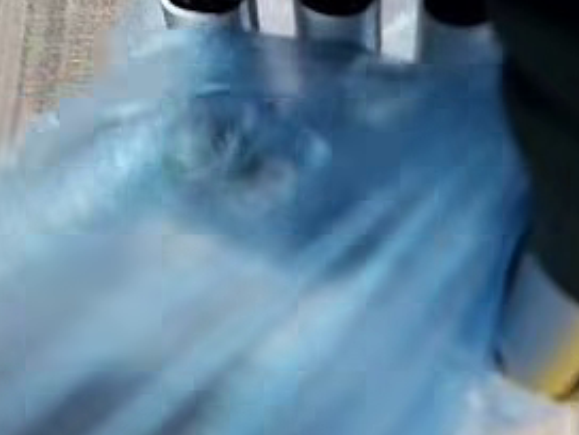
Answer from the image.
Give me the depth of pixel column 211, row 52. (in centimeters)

12.4 cm

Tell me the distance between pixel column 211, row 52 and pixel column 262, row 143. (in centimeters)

2.1 cm

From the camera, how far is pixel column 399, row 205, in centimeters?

10.8 cm

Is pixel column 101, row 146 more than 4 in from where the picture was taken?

yes

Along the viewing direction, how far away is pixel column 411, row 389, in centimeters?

10.3 cm

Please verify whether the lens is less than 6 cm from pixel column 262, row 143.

no

